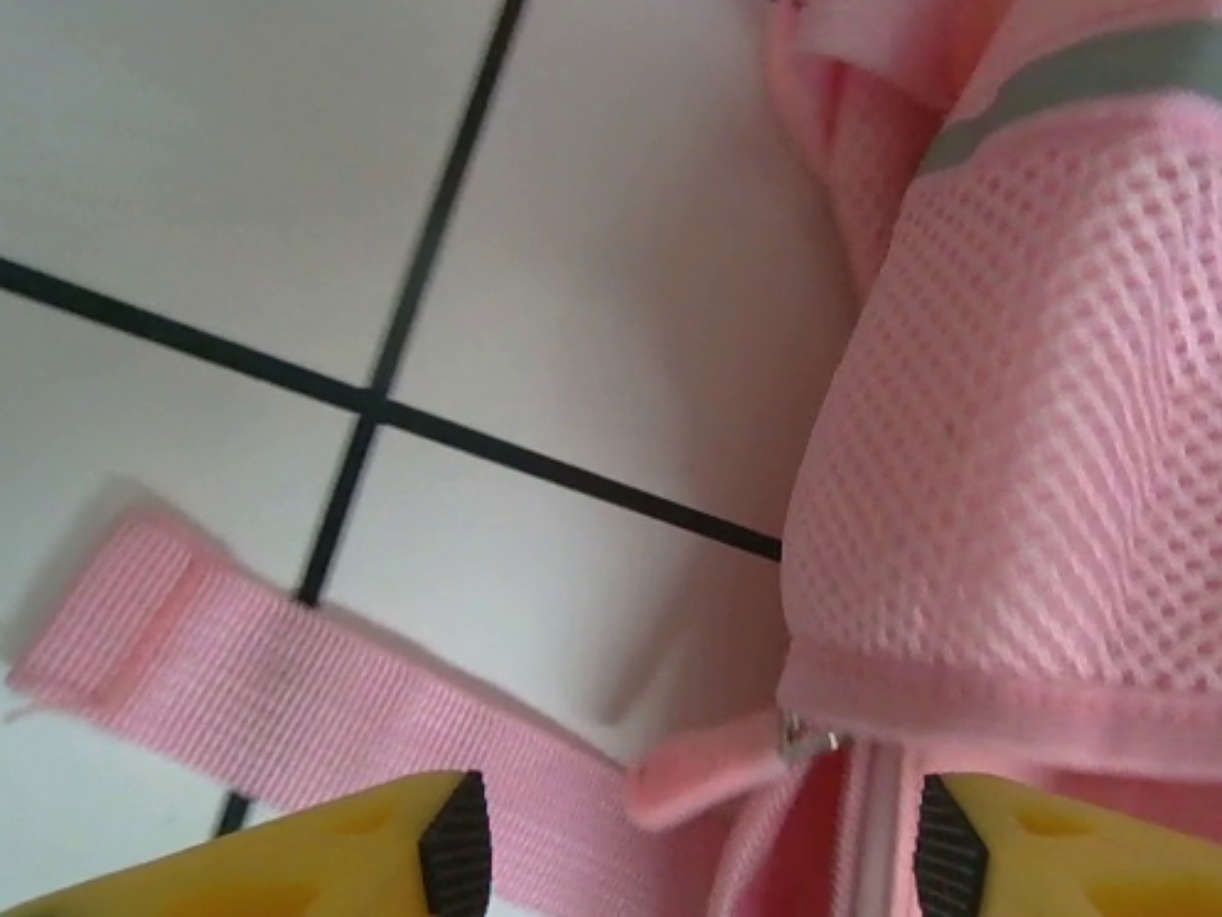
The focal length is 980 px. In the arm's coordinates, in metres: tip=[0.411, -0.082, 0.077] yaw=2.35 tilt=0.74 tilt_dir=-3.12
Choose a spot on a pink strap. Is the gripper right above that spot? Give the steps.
Pink strap: at (170, 650)
Going straight down, the gripper lands at: (468, 703)
Gap right in the image ≈ -0.042 m
Gap up in the image ≈ 0.010 m
Image right, in the arm's axes = (cos(yaw), sin(yaw)) = (cos(2.35), sin(2.35)) = (-0.703, 0.711)
Image up, in the arm's axes = (-sin(yaw), cos(yaw)) = (-0.711, -0.703)
Move = gap right × image right + gap up × image up = -0.042 × (-0.703, 0.711) + 0.010 × (-0.711, -0.703) = (0.022, -0.037) m
New position = tip + move = (0.411, -0.082) + (0.022, -0.037) = (0.433, -0.119) m
Length of the move = √(0.022² + (-0.037)²) = 0.043 m
Lined up (within 0.02 m)? 0.043 ≥ 0.02, so no
